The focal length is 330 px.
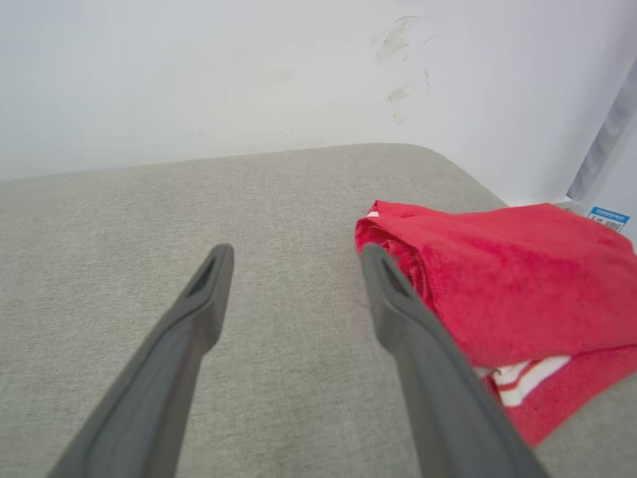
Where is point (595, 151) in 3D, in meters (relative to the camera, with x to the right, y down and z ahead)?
(0.642, -0.204, 0.776)

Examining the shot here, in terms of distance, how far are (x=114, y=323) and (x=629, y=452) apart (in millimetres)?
313

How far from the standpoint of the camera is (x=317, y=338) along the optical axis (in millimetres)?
211

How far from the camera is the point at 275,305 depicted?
0.742 ft

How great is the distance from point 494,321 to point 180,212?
27.2cm

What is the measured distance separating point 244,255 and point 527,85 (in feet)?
2.261

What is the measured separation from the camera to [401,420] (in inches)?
7.07

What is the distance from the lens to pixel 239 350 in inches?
7.84

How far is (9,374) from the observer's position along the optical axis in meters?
0.176

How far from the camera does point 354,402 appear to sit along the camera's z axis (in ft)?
0.602

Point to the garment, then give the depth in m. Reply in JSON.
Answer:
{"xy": [521, 279], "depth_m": 0.221}

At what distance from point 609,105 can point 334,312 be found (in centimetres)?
86.6

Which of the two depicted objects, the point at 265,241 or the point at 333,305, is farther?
the point at 265,241

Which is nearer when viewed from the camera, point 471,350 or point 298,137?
point 471,350

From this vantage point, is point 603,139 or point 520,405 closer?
point 520,405

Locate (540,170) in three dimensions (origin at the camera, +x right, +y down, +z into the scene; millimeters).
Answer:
(520, -160, 789)

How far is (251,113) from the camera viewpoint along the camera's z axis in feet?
1.862

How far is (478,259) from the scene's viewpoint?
219 mm

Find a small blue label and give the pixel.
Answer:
(607, 218)
